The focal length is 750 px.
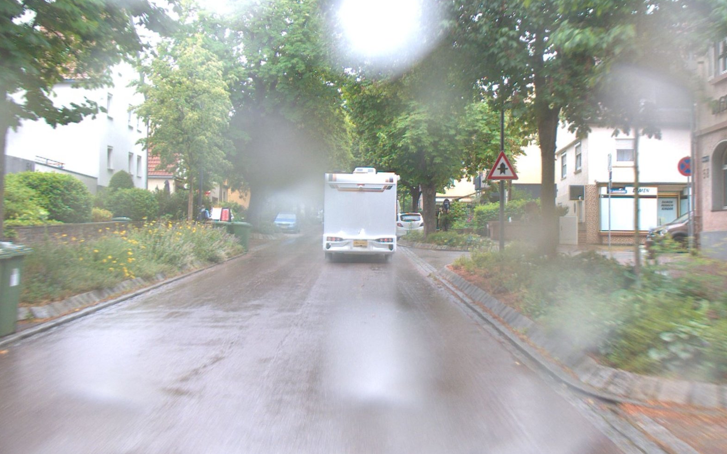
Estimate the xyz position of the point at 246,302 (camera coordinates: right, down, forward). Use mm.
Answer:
(-1959, 1200, 12634)

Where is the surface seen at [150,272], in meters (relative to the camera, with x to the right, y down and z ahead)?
(-4.34, 0.88, 15.42)

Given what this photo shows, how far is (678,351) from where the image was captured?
250 inches

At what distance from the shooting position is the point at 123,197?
34376mm

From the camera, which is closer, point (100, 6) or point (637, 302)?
point (637, 302)

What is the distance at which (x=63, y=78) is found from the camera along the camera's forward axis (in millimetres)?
12850

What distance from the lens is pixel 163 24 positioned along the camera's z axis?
1166cm

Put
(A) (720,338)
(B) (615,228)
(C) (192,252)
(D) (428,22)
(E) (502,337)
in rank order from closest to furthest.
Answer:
(A) (720,338) → (E) (502,337) → (D) (428,22) → (C) (192,252) → (B) (615,228)

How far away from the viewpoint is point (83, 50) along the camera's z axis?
14.0m

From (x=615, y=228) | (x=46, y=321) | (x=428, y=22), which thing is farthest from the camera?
(x=615, y=228)

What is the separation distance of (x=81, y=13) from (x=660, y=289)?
9692 mm

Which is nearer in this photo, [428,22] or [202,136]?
[428,22]

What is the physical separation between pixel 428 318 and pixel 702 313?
16.6ft

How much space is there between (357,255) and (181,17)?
11801mm

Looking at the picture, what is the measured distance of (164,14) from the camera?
37.8 ft

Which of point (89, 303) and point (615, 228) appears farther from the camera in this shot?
point (615, 228)

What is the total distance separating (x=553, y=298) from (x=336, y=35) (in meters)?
7.51

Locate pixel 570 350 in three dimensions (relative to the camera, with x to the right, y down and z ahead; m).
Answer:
(2.15, 1.22, 7.76)

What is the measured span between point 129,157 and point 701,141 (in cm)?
3101

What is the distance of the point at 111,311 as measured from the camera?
11.5 metres

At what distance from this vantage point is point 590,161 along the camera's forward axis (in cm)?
3475

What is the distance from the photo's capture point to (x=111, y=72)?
47.8 ft

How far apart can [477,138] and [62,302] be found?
23684 mm
